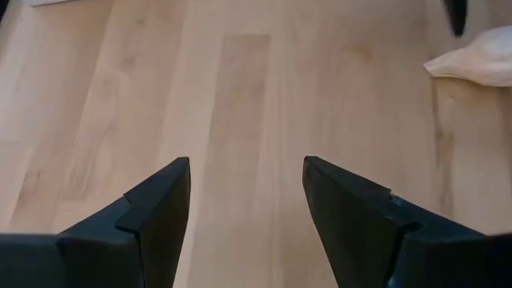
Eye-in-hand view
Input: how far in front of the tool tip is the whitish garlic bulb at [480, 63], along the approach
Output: approx. 0.135 meters
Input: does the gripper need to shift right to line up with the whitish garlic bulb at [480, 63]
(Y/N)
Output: Y
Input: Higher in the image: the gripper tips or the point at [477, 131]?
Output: the point at [477, 131]
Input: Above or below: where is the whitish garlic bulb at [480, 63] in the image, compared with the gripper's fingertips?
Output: above
